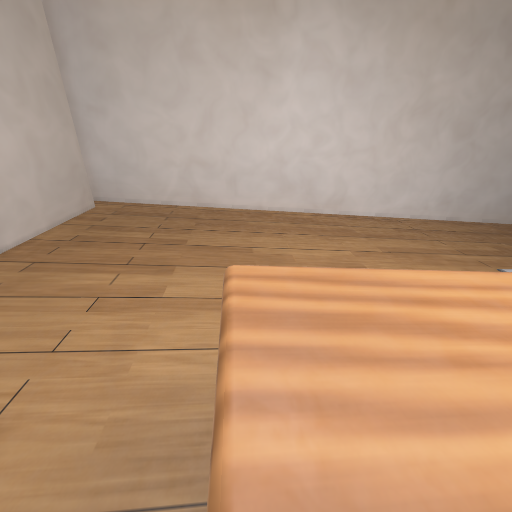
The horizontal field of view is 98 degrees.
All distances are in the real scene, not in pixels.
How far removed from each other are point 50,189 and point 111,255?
107.6 centimetres

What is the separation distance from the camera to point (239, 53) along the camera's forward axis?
2448 millimetres

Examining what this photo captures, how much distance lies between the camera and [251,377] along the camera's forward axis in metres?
0.176

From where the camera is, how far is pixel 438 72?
2.697 meters

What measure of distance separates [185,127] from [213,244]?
1.676 metres

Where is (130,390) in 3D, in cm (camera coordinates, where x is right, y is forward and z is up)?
(-50.0, 87.3, -53.5)

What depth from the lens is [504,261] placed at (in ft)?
7.679

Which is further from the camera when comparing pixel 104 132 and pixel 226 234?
pixel 104 132

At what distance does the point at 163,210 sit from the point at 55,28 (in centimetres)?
201.1

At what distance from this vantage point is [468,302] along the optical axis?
295 mm

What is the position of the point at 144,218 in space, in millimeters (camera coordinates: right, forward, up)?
(-1316, 2588, 443)

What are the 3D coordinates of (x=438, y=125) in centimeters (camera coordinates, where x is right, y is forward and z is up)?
(248.0, 298.0, 177.4)

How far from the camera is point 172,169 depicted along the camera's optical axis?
9.649 feet

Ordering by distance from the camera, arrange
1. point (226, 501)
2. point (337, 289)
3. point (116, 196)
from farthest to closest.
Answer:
point (116, 196) → point (337, 289) → point (226, 501)

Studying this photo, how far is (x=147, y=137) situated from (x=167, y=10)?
4.034 feet

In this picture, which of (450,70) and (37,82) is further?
(450,70)

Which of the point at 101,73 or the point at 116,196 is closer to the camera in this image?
the point at 101,73

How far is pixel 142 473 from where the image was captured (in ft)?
2.181

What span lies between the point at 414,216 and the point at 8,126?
16.110 ft

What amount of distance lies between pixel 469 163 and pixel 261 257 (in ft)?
12.015

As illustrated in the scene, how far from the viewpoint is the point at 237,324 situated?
225 millimetres

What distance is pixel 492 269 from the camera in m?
2.140

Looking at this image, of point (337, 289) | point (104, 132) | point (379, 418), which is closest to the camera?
point (379, 418)
